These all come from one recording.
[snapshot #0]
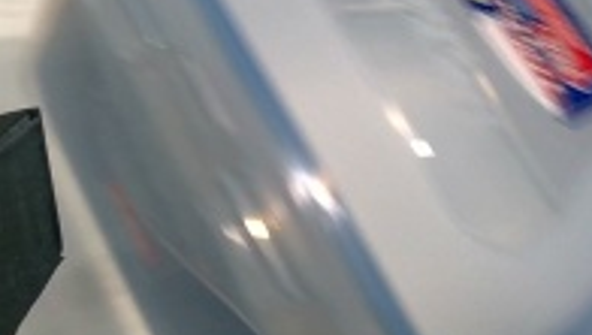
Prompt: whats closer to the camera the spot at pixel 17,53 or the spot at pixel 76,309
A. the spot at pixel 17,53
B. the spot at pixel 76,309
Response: B

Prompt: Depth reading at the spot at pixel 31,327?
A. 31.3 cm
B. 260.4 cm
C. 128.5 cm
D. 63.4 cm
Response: A

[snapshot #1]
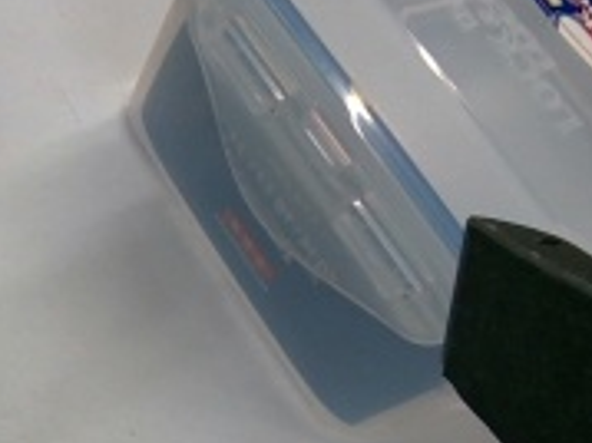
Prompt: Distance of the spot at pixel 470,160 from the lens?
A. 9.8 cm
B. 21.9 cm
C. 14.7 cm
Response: C

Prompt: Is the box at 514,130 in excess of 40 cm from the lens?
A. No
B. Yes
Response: A

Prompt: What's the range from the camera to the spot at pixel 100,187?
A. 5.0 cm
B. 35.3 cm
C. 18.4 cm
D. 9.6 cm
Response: C

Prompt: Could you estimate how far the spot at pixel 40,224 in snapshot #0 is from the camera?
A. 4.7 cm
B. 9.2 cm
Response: B

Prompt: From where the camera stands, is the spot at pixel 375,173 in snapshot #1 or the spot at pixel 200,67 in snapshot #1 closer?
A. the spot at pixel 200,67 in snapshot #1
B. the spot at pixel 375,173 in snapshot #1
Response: B

